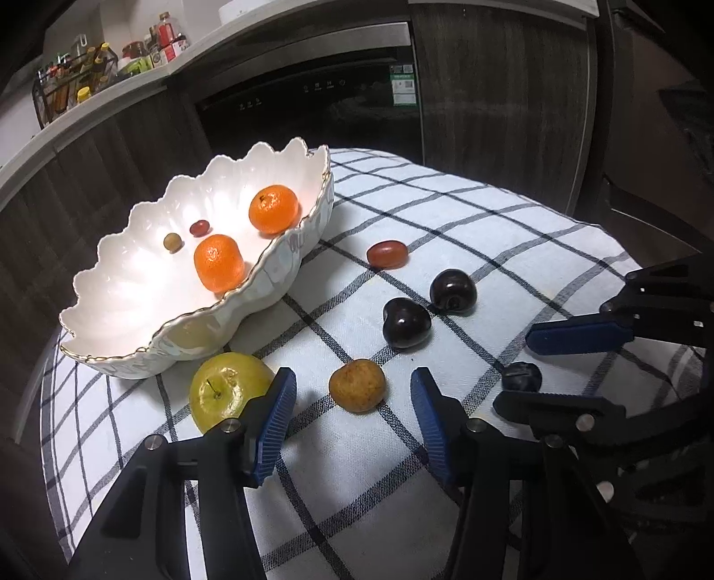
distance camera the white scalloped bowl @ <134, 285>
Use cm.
Approx. 22.6 cm.
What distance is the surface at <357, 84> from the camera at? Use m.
Approx. 0.400 m.
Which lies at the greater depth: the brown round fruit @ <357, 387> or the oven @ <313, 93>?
The oven.
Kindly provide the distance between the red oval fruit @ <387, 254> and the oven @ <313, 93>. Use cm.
Approx. 48.4 cm.
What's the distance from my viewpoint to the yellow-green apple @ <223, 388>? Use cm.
Approx. 10.5 cm.
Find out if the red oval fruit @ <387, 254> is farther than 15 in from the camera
No.
